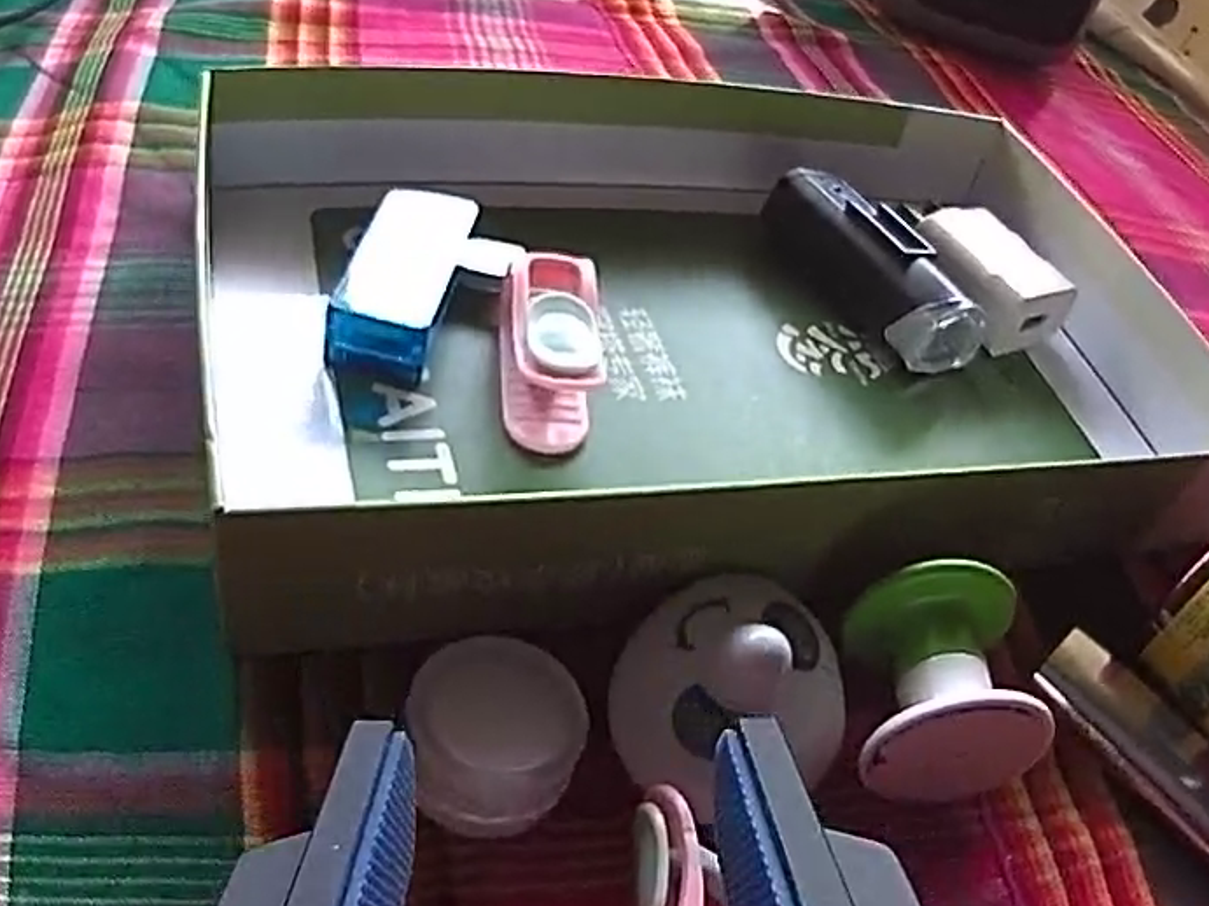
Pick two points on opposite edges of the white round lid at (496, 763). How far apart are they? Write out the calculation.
Physical size ≈ 3.1 cm
Edges: (496, 637), (496, 838)
Size in the image = 838 − 637 = 201 px
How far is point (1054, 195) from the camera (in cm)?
29.0
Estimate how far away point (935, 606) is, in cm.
17.6
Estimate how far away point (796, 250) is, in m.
0.279
